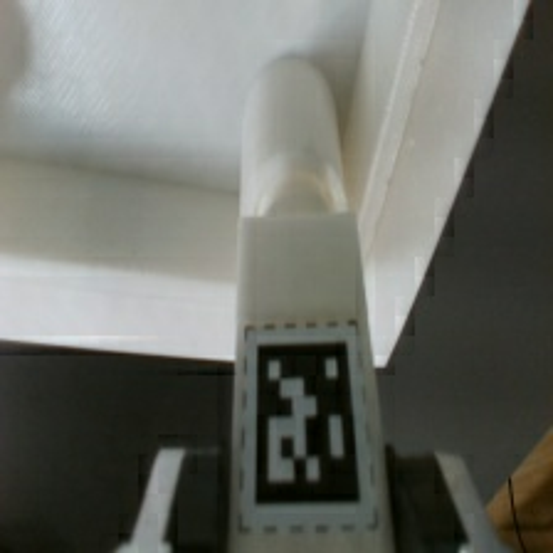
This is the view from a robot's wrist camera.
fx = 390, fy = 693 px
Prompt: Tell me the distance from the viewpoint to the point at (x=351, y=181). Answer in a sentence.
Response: The distance between the camera and the point at (x=351, y=181) comes out to 12.5 centimeters.

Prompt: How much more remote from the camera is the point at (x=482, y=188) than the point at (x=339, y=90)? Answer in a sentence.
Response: Measured from the camera, the point at (x=482, y=188) sits behind the point at (x=339, y=90) by 2.8 centimeters.

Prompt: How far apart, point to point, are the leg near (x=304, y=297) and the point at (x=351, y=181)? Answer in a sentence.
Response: Measured point to point, the leg near (x=304, y=297) and the point at (x=351, y=181) are 5.2 centimeters apart.

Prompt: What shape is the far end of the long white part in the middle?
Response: It is a cylinder with a rounded tip.

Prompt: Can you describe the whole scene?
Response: A long white part with a black-and-white square-patterned marker extends up the middle of the view, between two gripper fingers at the bottom. Its rounded end reaches over a large white object with raised edges, near its corner. The surface around is dark grey, with something wood-coloured at the lower right.

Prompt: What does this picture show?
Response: It shows a close view of a long white part with a coded marker, between gripper fingers and reaching into the corner of a larger white object with raised edges.

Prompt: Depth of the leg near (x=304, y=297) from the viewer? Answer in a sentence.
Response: Along the camera's viewing axis, the leg near (x=304, y=297) is 8.1 centimeters out.

